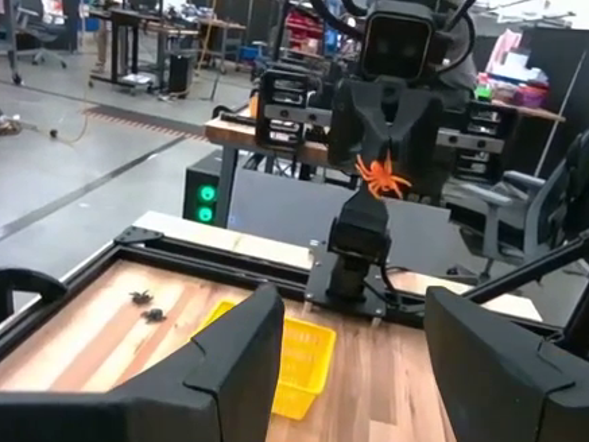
### between the surface at x=206, y=163 and the surface at x=105, y=88 which is further from camera
The surface at x=105, y=88 is further.

### Measure how much further back the surface at x=112, y=138 is relative to the surface at x=84, y=245.
The gap is 5.8 ft.

### Let me know the depth of the surface at x=555, y=103.
Depth: 12.0 ft.

### What's the depth to the surface at x=281, y=117?
I'd say 1.1 ft.

### What's the camera's distance to the surface at x=359, y=134?
The depth is 1.0 ft.

